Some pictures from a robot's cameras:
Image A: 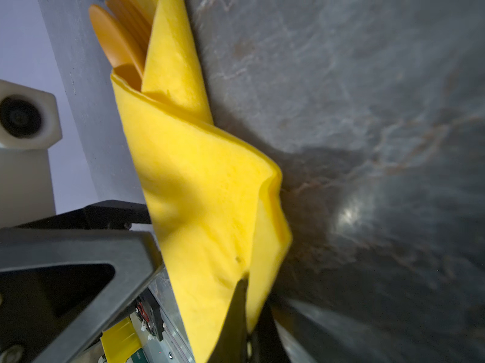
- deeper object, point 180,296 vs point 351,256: Point 180,296.
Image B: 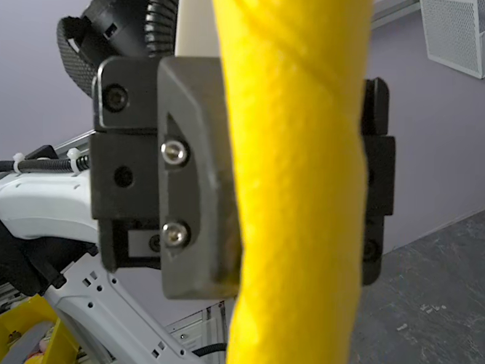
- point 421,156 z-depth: 752 millimeters.
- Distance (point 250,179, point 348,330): 21 millimeters.
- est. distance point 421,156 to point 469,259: 190 millimeters.
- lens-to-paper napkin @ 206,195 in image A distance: 88 millimeters.
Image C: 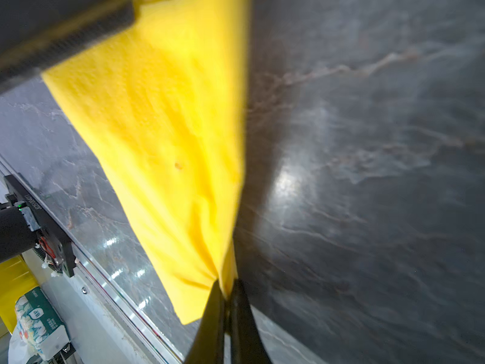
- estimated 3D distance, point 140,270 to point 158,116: 128 millimeters.
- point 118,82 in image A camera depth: 103 millimeters.
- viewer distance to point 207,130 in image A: 77 millimeters.
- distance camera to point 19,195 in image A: 117 millimeters.
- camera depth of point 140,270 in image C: 153 millimeters.
